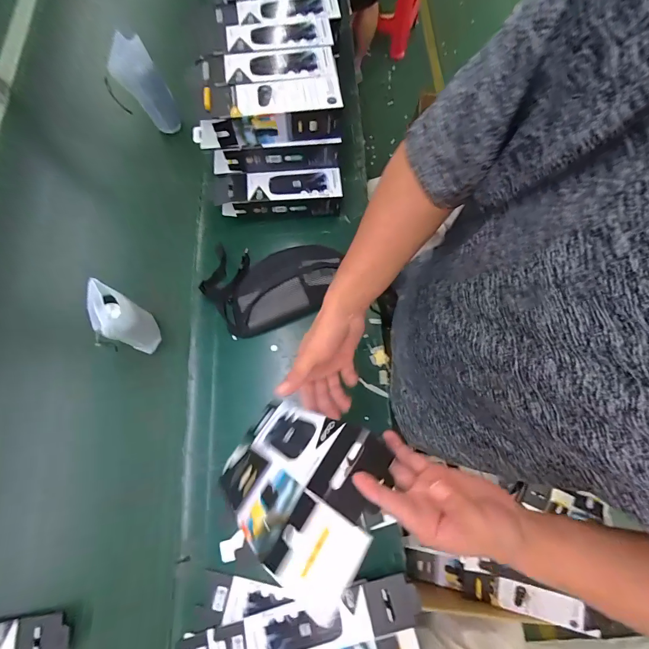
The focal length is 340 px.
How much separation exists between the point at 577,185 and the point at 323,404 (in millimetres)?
346

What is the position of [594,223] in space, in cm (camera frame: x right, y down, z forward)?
(16.7, -6.3, 20.9)

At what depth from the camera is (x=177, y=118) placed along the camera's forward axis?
2.890 ft

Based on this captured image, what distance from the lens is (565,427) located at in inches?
10.06

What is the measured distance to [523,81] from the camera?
0.25 m

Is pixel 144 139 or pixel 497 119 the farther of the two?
pixel 144 139

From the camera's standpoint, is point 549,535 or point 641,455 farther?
point 549,535

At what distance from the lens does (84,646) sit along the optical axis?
552mm

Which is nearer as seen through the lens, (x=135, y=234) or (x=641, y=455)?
(x=641, y=455)

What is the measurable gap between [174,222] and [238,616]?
95.7 cm

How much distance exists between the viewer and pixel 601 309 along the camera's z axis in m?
0.21

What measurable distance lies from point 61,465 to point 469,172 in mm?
845

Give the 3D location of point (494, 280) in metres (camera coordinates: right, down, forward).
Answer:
(0.155, -0.040, 0.307)

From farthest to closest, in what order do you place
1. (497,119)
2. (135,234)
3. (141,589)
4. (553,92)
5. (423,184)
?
1. (135,234)
2. (141,589)
3. (423,184)
4. (497,119)
5. (553,92)

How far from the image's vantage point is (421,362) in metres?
0.45

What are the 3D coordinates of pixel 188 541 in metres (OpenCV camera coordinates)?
(-0.242, 0.387, 0.600)

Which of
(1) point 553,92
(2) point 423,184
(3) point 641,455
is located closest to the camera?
(3) point 641,455

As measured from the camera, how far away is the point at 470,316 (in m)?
0.34

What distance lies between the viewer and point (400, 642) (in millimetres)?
543

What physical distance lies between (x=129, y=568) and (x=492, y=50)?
2.974 feet

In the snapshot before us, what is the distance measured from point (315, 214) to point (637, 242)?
66.6cm

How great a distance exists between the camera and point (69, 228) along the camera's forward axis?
43.55 inches

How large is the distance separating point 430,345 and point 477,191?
0.587 ft
